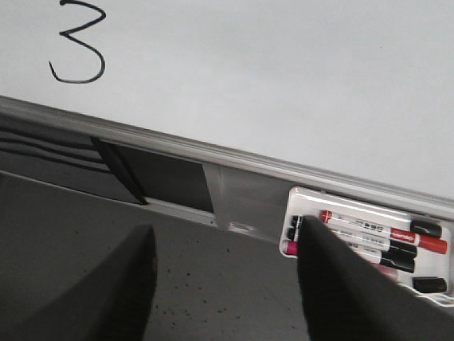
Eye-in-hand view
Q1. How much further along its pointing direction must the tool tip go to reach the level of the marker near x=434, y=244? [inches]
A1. 11.2

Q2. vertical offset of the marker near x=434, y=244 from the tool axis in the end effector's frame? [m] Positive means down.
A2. 0.203

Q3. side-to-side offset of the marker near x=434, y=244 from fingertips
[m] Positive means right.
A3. 0.244

